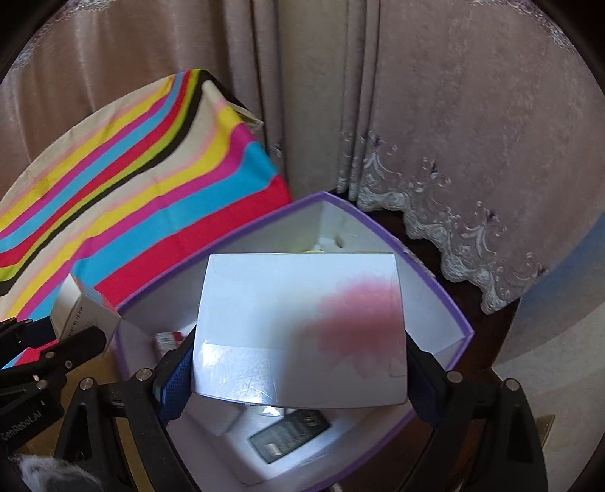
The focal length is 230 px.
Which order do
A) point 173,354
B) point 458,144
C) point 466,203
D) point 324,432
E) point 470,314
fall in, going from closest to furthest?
point 173,354
point 324,432
point 458,144
point 466,203
point 470,314

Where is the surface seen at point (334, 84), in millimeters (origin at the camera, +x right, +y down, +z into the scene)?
(130, -646, 666)

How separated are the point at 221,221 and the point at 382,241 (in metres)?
0.192

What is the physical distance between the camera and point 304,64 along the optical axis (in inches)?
21.66

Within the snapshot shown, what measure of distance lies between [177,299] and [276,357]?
21.9cm

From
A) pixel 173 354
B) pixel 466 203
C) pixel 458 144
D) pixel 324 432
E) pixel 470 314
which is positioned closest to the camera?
pixel 173 354

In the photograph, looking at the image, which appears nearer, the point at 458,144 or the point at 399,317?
the point at 399,317

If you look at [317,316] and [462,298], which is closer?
[317,316]

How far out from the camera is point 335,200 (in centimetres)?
27.8

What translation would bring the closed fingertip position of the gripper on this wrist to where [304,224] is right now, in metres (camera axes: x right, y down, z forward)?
(0.007, -0.085, 0.179)

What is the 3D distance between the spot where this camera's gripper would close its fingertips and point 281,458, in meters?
0.172

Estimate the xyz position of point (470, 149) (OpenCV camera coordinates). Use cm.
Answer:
(53.8, -35.1, 51.6)

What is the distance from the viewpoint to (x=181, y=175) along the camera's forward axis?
0.343 m

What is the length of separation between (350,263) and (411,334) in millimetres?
235

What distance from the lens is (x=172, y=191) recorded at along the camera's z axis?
1.042 ft

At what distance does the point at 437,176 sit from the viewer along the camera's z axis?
0.678m

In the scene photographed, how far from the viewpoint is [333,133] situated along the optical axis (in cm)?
85.1

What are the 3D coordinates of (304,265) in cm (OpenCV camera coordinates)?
(0.3, 0.2, 10.0)

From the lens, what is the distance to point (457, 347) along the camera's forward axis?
0.184 metres

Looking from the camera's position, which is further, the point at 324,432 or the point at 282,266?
the point at 324,432

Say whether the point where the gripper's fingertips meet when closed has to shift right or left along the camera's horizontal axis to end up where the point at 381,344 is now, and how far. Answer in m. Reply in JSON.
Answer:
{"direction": "right", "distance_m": 0.030}

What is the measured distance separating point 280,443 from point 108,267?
0.298 metres

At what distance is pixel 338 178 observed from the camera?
106.4 cm

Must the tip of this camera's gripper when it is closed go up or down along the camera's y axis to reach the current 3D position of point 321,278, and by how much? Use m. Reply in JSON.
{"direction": "up", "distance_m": 0.030}

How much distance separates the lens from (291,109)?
0.668m

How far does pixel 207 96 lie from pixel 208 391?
43.0cm

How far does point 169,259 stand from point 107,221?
18.8 cm
